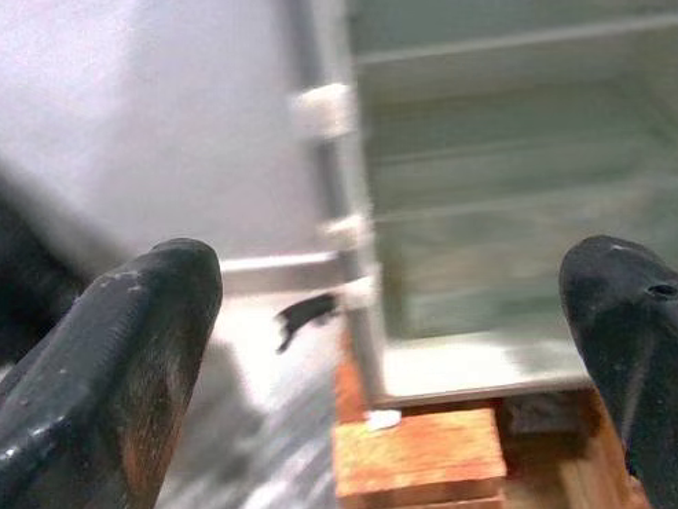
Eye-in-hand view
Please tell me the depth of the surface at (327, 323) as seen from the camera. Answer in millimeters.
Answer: 1073 millimeters
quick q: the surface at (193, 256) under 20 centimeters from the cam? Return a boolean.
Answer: true
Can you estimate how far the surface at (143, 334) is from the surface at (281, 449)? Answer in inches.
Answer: 35.4 inches
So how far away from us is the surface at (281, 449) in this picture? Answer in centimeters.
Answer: 91.4 centimeters
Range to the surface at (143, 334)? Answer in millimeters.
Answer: 69 millimeters
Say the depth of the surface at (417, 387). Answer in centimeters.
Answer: 69.7 centimeters
